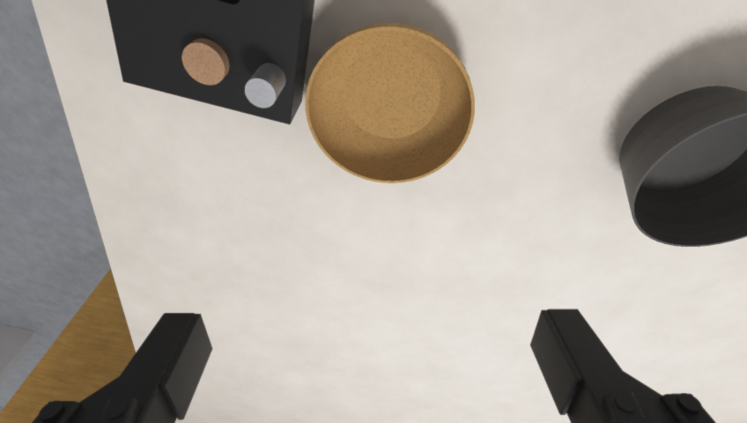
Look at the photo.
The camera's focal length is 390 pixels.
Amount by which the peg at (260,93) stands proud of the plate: 21 mm
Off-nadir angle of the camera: 42°
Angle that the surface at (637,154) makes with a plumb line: 12°
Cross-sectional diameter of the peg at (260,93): 17 mm
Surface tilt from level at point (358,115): 0°
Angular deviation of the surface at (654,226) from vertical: 12°
